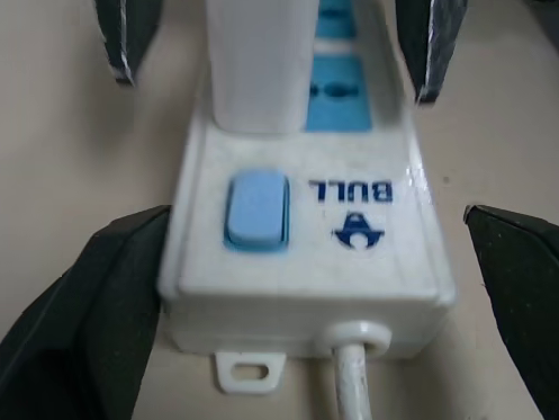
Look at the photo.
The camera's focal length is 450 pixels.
Input: What's the distance from my viewpoint to the blue switch located at (257,207)? Reply in plain English.
Output: 8.9 centimetres from the camera.
Input: What depth would a depth sensor at the camera report for the spot at pixel (145,277)? Reply in plain English.
Output: Roughly 8.6 centimetres.
Input: distance from camera to the spot at pixel (242,230)? Reply in plain English.
Output: Close to 8.5 centimetres.
